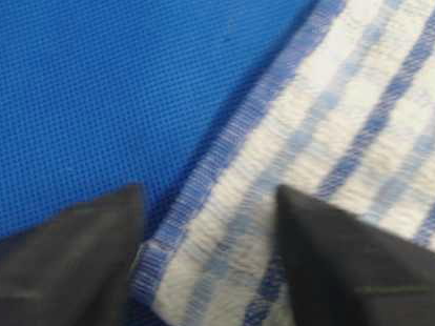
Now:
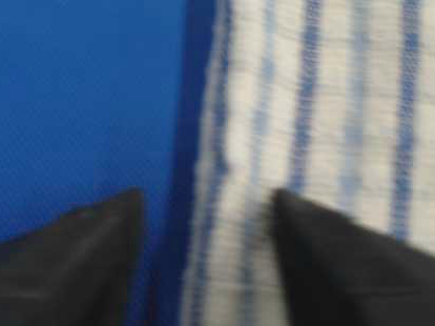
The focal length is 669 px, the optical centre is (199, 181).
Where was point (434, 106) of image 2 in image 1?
out of view
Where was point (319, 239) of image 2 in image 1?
on the gripper
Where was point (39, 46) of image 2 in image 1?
out of view
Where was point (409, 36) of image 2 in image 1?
out of view
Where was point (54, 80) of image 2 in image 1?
out of view
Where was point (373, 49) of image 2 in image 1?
out of view
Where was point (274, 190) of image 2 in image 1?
moved
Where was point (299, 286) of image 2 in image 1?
on the gripper
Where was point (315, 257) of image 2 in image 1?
on the gripper
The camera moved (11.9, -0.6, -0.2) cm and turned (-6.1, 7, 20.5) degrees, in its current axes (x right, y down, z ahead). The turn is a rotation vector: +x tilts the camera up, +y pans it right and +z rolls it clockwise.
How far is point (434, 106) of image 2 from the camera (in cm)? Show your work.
In image 1: out of view, so can't triangulate
Depth by eye ≈ 17.8 cm
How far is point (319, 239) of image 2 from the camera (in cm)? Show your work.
In image 1: it moves with the camera, so can't triangulate
Depth by eye ≈ 12.0 cm
